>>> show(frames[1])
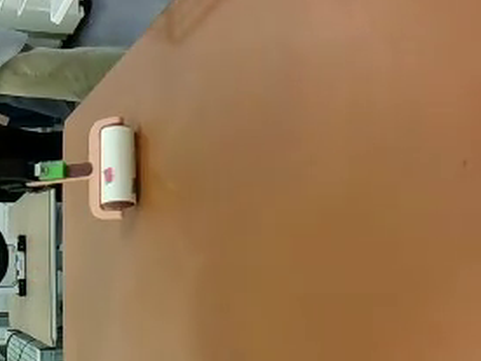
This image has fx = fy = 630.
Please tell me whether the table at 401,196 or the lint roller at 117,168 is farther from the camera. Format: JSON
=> {"result": "lint roller"}
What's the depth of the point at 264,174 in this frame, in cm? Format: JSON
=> {"result_cm": 54.5}
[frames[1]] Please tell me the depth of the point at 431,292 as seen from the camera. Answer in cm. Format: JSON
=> {"result_cm": 36.0}
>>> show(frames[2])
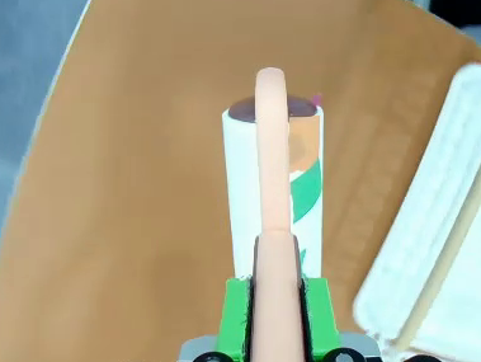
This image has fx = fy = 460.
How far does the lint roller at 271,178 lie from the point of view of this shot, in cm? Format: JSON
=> {"result_cm": 15.8}
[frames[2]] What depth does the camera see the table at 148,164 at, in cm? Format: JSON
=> {"result_cm": 44.6}
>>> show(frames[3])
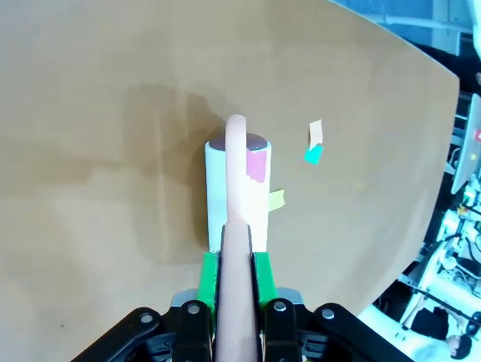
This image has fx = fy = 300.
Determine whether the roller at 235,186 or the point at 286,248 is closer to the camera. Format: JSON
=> {"result": "roller at 235,186"}
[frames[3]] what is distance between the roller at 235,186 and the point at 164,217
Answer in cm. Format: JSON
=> {"result_cm": 7.7}
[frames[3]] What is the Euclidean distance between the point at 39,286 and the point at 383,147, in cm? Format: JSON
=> {"result_cm": 44.3}
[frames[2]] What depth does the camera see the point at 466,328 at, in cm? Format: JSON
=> {"result_cm": 49.9}
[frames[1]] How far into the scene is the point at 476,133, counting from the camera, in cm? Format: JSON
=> {"result_cm": 33.7}
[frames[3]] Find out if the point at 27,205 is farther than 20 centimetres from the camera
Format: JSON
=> {"result": false}
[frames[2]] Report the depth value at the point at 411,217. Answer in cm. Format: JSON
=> {"result_cm": 47.0}
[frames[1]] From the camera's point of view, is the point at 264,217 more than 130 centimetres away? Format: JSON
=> {"result": false}
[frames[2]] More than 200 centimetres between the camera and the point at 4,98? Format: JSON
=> {"result": false}
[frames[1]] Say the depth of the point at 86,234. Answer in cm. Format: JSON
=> {"result_cm": 107.8}
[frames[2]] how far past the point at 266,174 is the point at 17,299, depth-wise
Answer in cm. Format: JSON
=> {"result_cm": 29.9}
